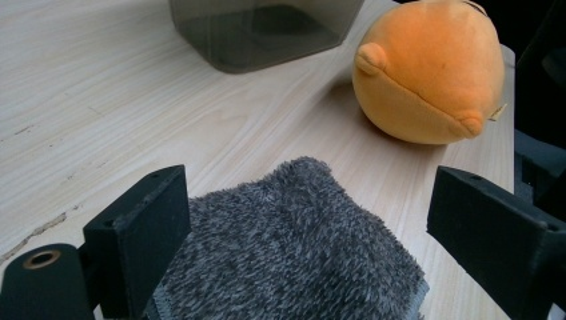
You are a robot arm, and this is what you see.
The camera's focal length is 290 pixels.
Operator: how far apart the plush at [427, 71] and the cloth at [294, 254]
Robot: 16cm
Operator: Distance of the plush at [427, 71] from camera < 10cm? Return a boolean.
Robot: false
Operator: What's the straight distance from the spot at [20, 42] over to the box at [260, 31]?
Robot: 22cm
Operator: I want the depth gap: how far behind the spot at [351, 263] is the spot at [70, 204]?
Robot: 4cm
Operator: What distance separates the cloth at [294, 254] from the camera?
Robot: 15cm
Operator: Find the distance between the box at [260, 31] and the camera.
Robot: 27cm
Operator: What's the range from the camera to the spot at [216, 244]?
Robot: 15cm
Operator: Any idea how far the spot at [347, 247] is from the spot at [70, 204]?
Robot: 17cm
